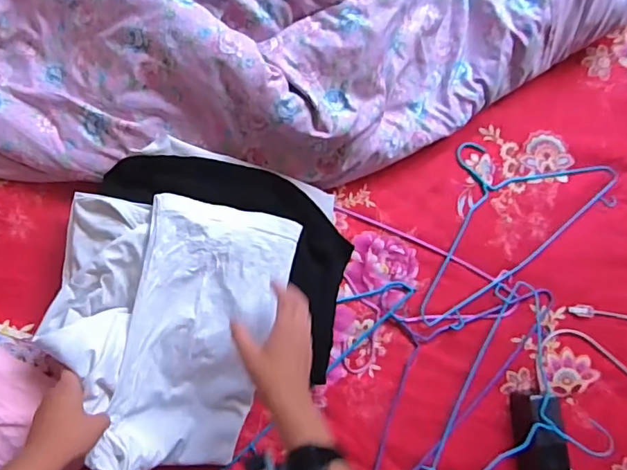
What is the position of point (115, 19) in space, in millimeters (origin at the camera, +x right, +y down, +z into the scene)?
(-269, -293, 642)

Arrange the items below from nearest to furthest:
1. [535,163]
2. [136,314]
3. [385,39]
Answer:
[136,314] → [385,39] → [535,163]

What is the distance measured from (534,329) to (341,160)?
430 mm

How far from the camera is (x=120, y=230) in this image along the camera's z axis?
2.085ft

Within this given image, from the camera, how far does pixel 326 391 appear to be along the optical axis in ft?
2.587

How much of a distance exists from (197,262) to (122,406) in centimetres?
20.6

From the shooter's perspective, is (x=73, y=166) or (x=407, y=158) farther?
(x=407, y=158)

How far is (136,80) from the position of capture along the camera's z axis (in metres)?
0.655

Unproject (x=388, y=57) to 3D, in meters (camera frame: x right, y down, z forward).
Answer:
(0.104, -0.265, 0.775)

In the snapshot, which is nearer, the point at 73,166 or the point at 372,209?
the point at 73,166

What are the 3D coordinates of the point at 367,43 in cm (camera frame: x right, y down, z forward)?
(6.8, -26.0, 70.5)

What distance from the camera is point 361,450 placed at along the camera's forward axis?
79.5 cm

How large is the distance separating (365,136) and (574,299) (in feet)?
1.527

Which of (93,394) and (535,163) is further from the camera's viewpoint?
(535,163)

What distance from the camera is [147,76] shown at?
2.147ft

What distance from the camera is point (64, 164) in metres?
0.649

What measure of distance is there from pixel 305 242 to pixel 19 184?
1.393ft

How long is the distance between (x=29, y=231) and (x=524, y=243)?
0.790 metres

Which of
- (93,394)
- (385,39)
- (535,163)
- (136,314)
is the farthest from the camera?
(535,163)

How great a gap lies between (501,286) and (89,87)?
2.350 feet

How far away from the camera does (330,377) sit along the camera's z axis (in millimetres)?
796

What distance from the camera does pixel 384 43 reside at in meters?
0.717

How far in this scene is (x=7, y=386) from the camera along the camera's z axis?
58.9 centimetres
